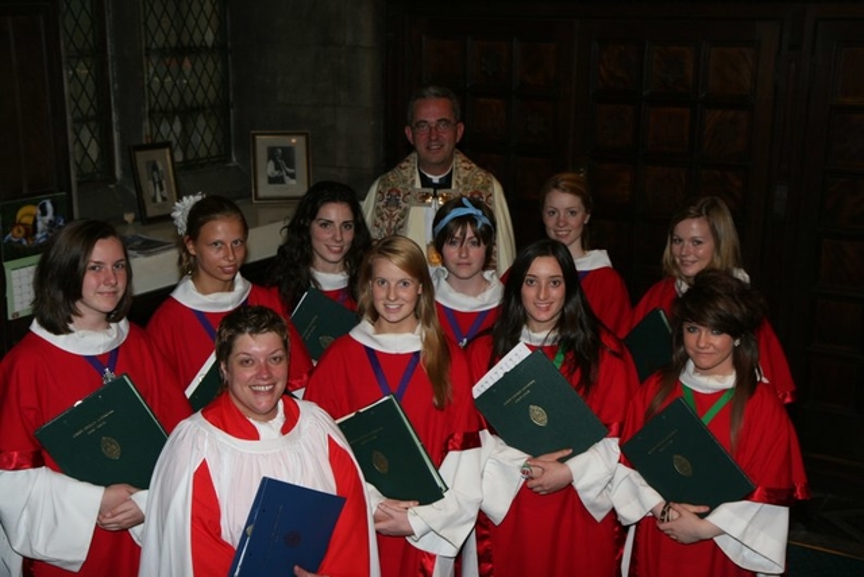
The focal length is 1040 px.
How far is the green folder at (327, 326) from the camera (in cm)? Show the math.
Endpoints: (308, 354), (355, 311)
Actual size ≈ 26.1 cm
Apparent size = √((355 - 308)² + (354 - 311)²) = 64 px
Distance = focal length · actual size / apparent size = 1040 · 26.1 / 64 = 424.1 cm
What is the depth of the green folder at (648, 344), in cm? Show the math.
Endpoints: (644, 316), (664, 367)
Actual size ≈ 22.0 cm
Apparent size = √((664 - 644)² + (367 - 316)²) = 55 px
Distance = focal length · actual size / apparent size = 1040 · 22.0 / 55 = 416.0 cm
